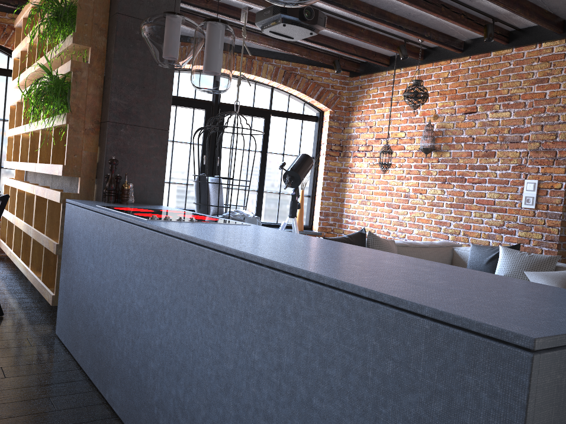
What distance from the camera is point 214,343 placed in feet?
5.06

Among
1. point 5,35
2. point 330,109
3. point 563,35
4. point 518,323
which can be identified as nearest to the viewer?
point 518,323

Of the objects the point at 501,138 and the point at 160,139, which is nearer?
the point at 160,139

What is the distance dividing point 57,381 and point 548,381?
236 cm

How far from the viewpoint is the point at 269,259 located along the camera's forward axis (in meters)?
1.33

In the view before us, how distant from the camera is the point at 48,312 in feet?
12.2

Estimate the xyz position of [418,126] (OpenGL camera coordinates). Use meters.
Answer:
(1.52, 0.96, -5.88)

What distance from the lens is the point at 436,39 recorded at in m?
5.15

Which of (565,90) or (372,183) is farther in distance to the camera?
(372,183)

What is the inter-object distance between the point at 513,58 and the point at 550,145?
96cm

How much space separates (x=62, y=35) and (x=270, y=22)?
4.65 ft

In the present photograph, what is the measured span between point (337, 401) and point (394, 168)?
511cm

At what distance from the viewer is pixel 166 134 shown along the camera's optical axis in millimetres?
3495

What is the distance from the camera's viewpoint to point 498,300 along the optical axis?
41.4 inches

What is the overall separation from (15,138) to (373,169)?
13.0ft

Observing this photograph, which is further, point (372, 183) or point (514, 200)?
point (372, 183)

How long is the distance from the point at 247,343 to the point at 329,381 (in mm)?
339

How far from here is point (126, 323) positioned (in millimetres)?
2167

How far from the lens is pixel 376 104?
6.45m

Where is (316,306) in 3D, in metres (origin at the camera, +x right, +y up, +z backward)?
(0.07, -0.21, -1.16)

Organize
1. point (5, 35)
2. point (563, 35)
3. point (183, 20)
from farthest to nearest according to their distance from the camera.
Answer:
1. point (5, 35)
2. point (563, 35)
3. point (183, 20)

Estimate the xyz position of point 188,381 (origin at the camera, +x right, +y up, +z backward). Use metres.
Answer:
(-0.30, -0.54, -1.67)

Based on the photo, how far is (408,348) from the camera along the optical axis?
942 mm
